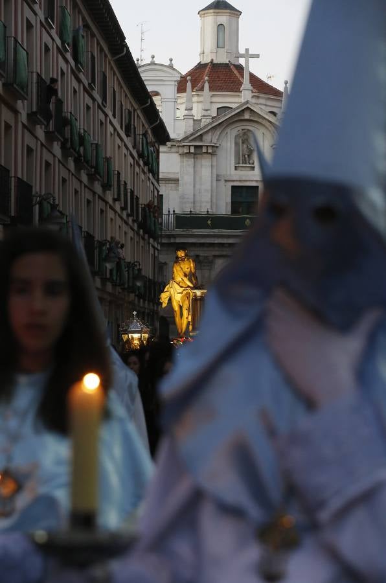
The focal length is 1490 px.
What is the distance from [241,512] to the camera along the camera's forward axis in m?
2.84

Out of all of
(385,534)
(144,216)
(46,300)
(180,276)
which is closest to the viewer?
(385,534)

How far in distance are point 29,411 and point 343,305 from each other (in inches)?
54.4

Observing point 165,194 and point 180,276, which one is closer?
point 180,276

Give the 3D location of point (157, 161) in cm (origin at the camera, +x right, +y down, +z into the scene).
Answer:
(-151, -556, 6369)

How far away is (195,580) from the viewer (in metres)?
2.88

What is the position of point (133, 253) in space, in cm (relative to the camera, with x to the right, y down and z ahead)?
(-215, -136, 5334)

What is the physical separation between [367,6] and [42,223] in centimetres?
2349

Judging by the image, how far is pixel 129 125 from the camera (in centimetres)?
4856

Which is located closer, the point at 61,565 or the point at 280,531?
the point at 61,565

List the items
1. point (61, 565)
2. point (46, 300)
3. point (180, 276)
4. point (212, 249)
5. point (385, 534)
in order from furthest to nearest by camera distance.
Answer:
point (212, 249)
point (180, 276)
point (46, 300)
point (385, 534)
point (61, 565)

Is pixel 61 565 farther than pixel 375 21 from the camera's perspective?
No

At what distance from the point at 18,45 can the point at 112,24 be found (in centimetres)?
1594

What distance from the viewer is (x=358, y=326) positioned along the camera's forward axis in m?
2.93

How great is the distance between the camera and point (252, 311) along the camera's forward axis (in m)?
3.02

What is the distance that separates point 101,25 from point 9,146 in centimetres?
1474

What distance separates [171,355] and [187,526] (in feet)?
36.7

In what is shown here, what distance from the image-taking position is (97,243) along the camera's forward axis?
38.3m

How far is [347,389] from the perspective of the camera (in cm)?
288

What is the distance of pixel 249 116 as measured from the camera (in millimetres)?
77812

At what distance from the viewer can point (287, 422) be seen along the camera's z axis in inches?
113

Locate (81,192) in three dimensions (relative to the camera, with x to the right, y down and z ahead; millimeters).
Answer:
(-2777, -2471, 36969)

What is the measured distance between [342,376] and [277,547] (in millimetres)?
367
